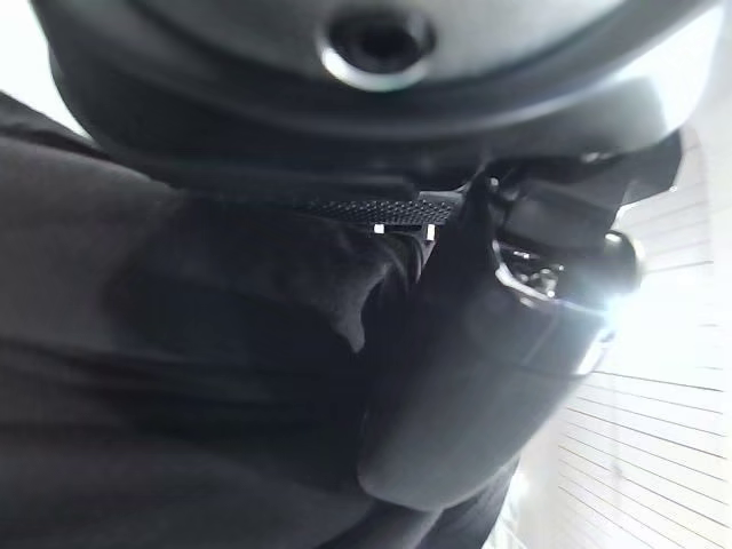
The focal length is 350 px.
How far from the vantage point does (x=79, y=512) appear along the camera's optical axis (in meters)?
0.078

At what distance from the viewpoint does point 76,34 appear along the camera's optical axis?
46 mm

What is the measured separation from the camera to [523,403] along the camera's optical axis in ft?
0.239

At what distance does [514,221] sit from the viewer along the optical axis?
0.204 feet

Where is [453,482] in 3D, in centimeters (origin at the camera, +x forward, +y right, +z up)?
(8.9, 1.8, -5.0)

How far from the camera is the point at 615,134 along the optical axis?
55mm

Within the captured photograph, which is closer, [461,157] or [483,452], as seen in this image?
[461,157]

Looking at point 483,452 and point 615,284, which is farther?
point 483,452

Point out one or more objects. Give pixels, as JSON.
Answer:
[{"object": "dark cloth", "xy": [172, 342]}]

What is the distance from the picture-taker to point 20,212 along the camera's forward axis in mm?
92

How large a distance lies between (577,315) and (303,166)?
5.5 cm

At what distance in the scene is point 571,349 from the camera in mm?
64

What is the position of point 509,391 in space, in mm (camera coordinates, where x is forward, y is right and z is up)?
(71, 26, -21)

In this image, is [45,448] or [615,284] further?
[45,448]

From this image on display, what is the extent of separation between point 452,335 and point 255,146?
0.051 meters

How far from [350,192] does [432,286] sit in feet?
0.087

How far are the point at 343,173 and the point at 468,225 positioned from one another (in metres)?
0.026

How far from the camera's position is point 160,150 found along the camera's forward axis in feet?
0.205
